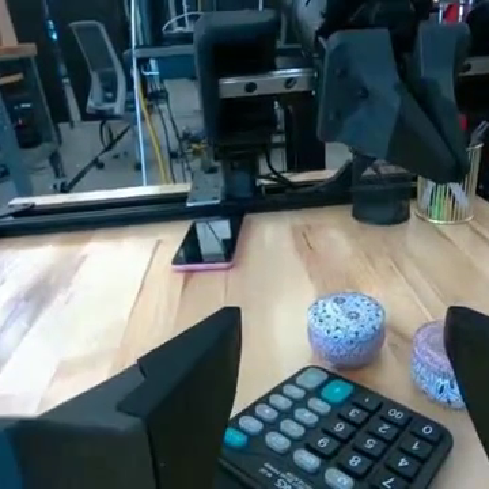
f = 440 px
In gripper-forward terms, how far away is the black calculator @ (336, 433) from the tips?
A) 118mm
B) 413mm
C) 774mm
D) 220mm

A)

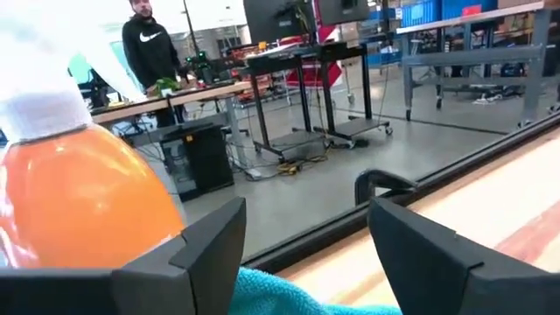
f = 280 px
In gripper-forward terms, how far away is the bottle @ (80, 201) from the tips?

12mm

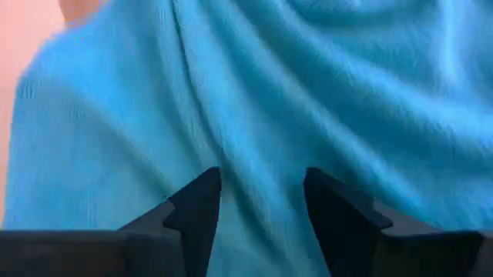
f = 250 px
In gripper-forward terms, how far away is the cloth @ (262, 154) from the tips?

8mm

